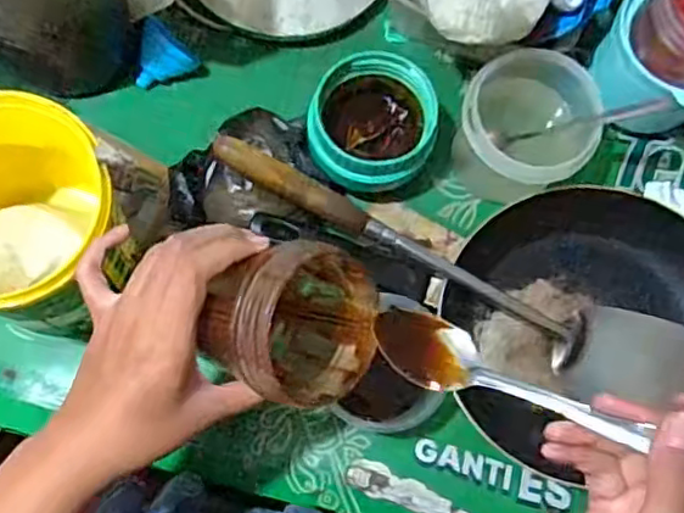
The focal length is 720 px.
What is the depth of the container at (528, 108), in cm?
57.4
